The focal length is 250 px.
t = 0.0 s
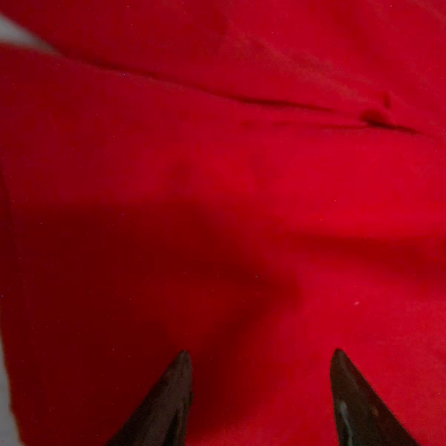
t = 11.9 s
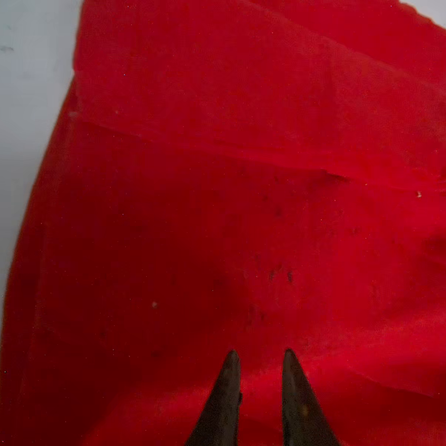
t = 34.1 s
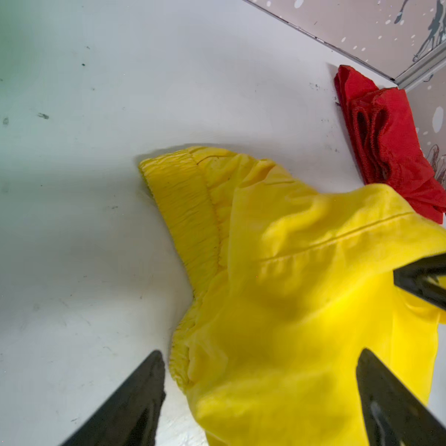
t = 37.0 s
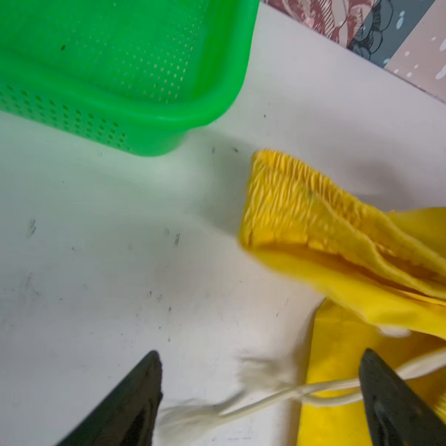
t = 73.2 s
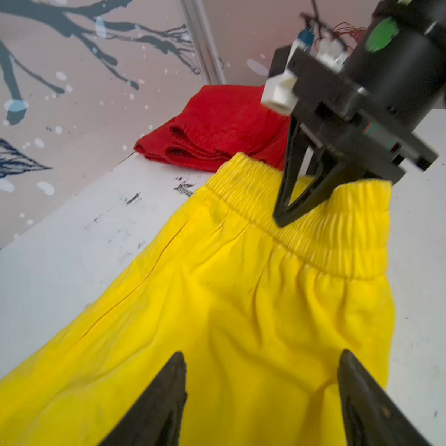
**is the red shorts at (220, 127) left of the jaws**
yes

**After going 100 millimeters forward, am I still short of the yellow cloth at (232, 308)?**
no

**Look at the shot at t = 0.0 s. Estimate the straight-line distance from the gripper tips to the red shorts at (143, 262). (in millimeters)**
59 millimeters

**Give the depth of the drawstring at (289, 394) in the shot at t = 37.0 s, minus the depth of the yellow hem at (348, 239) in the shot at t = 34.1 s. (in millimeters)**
89 millimeters

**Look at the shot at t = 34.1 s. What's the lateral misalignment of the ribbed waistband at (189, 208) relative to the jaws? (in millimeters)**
left by 62 millimeters

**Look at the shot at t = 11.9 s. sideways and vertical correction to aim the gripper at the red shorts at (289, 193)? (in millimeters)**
right by 18 millimeters, then up by 37 millimeters

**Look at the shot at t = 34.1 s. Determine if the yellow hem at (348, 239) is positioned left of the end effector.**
no

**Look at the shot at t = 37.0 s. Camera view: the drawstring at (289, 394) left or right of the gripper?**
right

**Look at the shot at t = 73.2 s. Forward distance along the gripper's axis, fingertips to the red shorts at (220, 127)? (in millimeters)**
382 millimeters

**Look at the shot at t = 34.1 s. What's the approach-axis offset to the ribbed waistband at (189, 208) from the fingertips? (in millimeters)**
150 millimeters

